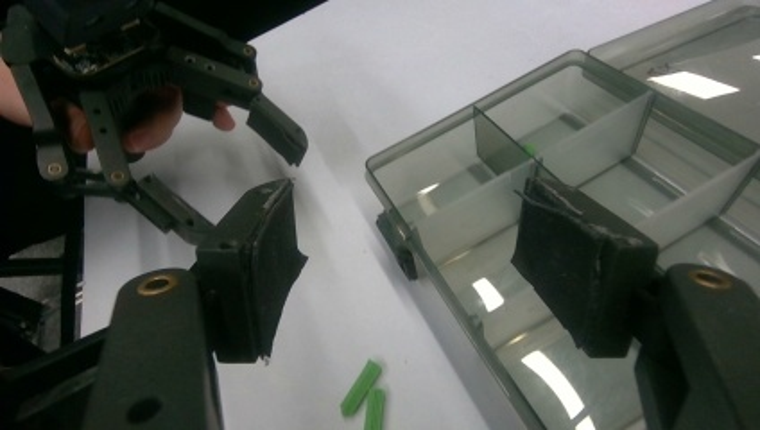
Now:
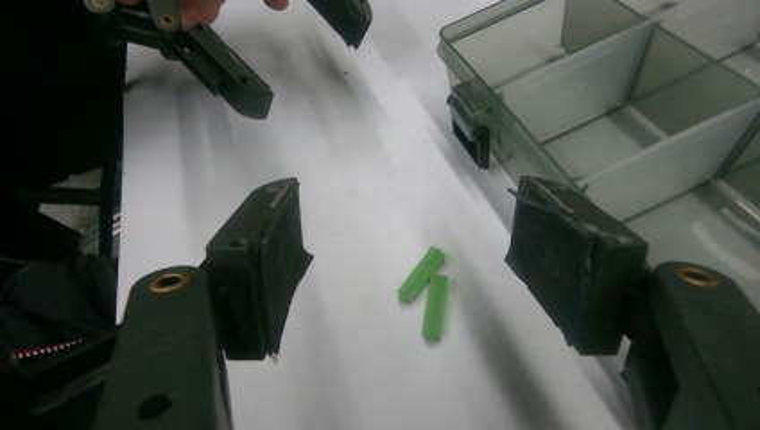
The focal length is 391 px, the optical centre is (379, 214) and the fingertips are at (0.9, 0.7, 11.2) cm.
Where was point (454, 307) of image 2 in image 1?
[391, 418]
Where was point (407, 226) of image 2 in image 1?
[348, 337]
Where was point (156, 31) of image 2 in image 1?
[108, 186]
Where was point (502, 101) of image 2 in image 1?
[416, 234]
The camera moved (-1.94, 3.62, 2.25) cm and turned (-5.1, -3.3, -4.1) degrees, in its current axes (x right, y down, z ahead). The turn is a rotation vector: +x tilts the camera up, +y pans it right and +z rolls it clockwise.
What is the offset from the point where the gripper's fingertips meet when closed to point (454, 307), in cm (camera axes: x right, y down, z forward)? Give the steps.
Match in image 1: (391, 418)
Lens distortion: small
With the camera's turn undone = (391, 418) rotated by (5.1, 3.3, 4.1) degrees = (400, 377)
Shift in y = 377 − 307 = 70 px
Pixels from centre = 377 − 214 = 163 px
Depth = (focal length × move down − pixels from centre × move ahead) ÷ shift = (391 × 3.62 − 163 × 2.25) ÷ 70 = (1415.42 − 366.75) ÷ 70 = 1048.67 ÷ 70 = 15.0 cm
Right of the camera = (x − centre x) × depth ÷ focal length = (454 − 379) × 15.0 ÷ 391 = 2.9 cm
Down from the camera = (y − centre y) × depth ÷ focal length = (307 − 214) × 15.0 ÷ 391 = 3.6 cm
From the fingertips = (right, down, depth) − fingertips = (2.9, 3.6, 15.0) − (0.9, 0.7, 11.2) = (2.0, 2.9, 3.8) cm
Would closing now pinch that exact spot? no
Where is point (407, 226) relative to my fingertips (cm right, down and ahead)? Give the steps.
Match in image 1: (348, 337)
Lens distortion: small
With the camera's turn undone = (348, 337) rotated by (5.1, 3.3, 4.1) degrees = (364, 298)
Shift in y = 298 − 226 = 72 px
Pixels from centre = 298 − 214 = 84 px
Depth = (focal length × move down − pixels from centre × move ahead) ÷ shift = (391 × 3.62 − 84 × 2.25) ÷ 72 = (1415.42 − 189) ÷ 72 = 1226.42 ÷ 72 = 17.0 cm
Right of the camera = (x − centre x) × depth ÷ focal length = (407 − 379) × 17.0 ÷ 391 = 1.2 cm
Down from the camera = (y − centre y) × depth ÷ focal length = (226 − 214) × 17.0 ÷ 391 = 0.5 cm
From the fingertips = (right, down, depth) − fingertips = (1.2, 0.5, 17.0) − (0.9, 0.7, 11.2) = (0.3, -0.2, 5.8) cm
Would closing now pinch that exact spot? no
